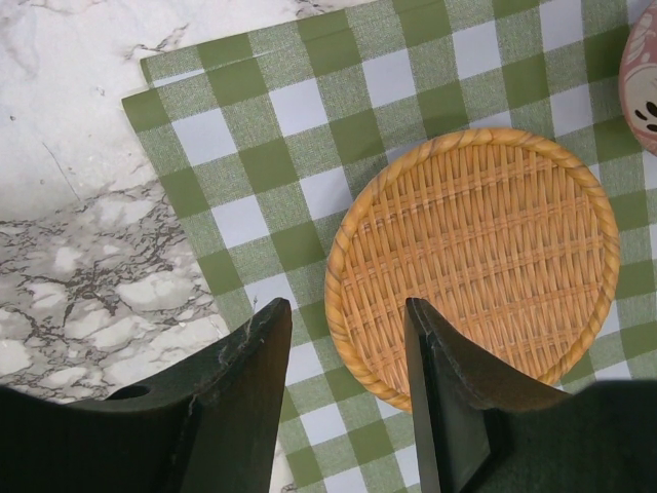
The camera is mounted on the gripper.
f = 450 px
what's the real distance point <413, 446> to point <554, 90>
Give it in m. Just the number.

0.241

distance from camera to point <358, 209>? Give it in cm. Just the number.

23.0

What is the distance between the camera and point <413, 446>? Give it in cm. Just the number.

29.4

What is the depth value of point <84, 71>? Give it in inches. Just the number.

9.0

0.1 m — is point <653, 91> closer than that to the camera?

no

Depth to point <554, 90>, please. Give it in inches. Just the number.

9.5

